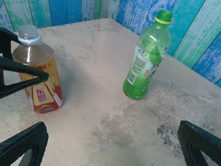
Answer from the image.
Input: Please, the length of the green bottle seen at (146, 59)?
[A] 8 inches [B] 3 inches [C] 4 inches [D] 6 inches
Output: A
Input: From where this photo was taken, how far away is the amber bottle seen at (42, 91)?
[A] 43 inches [B] 10 inches [C] 26 inches [D] 16 inches
Output: B
Input: I need to know which is nearer the camera, the green bottle seen at (146, 59) or the dark stain seen at (166, 131).
[A] the green bottle [B] the dark stain
Output: A
Input: What is the direct line distance between the amber bottle seen at (42, 91) and the green bottle seen at (146, 59)?
[A] 8 inches [B] 5 inches
Output: A
Input: Would the green bottle seen at (146, 59) make it through a 1.2 inches-wide passage?
[A] Yes [B] No
Output: B
